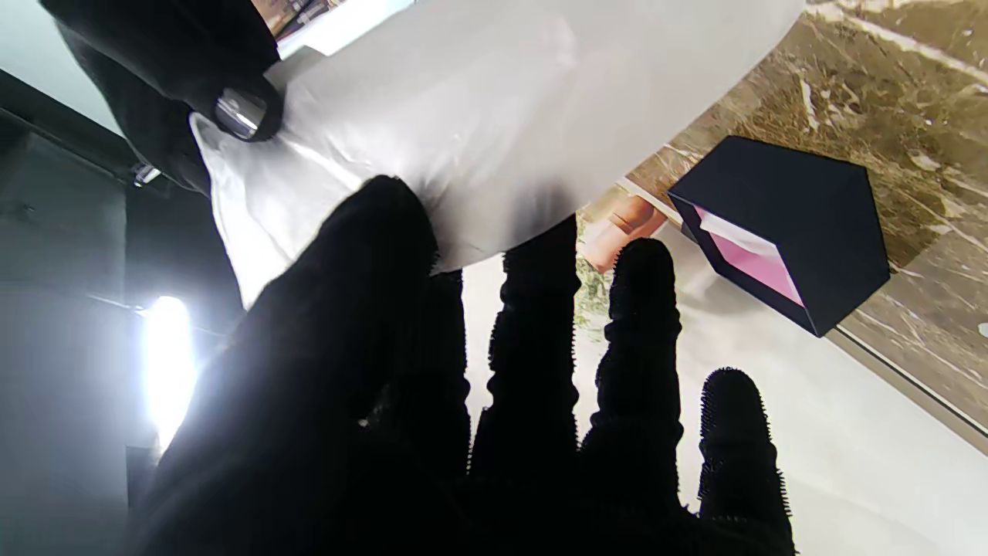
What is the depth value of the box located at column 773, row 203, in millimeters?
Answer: 298mm.
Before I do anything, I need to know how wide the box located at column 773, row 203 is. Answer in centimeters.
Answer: 17.2cm.
